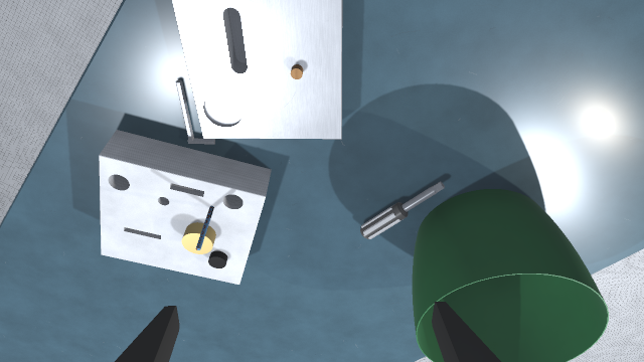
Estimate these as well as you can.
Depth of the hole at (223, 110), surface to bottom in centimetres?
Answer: 0.4
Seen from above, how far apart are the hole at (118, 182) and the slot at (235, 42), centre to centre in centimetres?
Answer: 19.2
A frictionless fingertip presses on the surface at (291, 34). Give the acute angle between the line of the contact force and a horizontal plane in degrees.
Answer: 90
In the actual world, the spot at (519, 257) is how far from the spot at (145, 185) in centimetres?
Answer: 35.3
